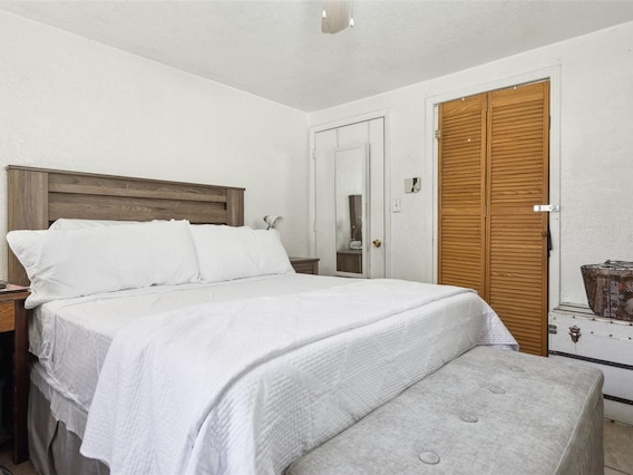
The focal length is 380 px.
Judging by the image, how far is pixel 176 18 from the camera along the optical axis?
224cm

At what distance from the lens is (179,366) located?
989 millimetres

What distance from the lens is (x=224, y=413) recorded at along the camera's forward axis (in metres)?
0.86

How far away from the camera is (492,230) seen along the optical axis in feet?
9.66

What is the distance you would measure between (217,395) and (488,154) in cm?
278

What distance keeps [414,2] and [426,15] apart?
6.3 inches

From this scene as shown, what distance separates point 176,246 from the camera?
7.45 ft

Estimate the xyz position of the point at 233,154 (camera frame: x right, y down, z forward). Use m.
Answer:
(-0.75, -0.75, 3.39)

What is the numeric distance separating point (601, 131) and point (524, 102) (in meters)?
0.54

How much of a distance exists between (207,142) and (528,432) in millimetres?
2932

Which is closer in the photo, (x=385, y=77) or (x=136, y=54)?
(x=136, y=54)

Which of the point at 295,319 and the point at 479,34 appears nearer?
the point at 295,319

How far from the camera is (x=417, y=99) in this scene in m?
3.33

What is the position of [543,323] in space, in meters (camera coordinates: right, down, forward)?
(1.60, 0.61, 2.69)

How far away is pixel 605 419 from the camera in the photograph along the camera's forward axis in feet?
7.21

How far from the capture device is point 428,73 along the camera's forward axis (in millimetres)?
3101

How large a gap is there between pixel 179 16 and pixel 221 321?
1.93 meters

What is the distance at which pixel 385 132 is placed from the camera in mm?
3547

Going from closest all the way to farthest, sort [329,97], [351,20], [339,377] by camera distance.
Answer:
[339,377], [351,20], [329,97]

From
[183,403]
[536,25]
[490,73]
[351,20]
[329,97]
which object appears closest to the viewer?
[183,403]

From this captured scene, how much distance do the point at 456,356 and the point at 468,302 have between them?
11.6 inches

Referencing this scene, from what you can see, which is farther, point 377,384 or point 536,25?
point 536,25

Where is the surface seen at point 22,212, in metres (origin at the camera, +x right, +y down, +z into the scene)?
(-1.66, -0.14, 2.11)
